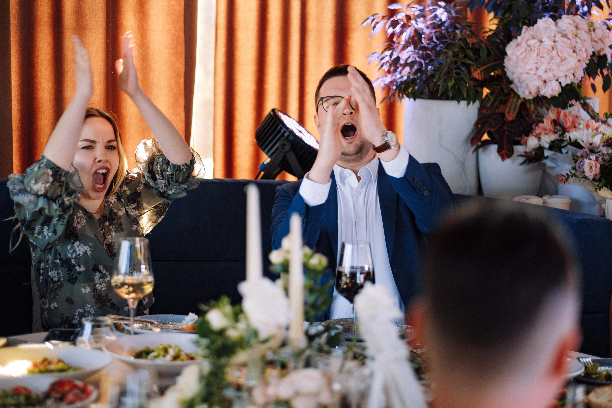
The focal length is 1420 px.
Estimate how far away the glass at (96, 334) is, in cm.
286.6
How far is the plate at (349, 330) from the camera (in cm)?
308.9
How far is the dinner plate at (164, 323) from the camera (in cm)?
310.9
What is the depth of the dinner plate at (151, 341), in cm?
279.2
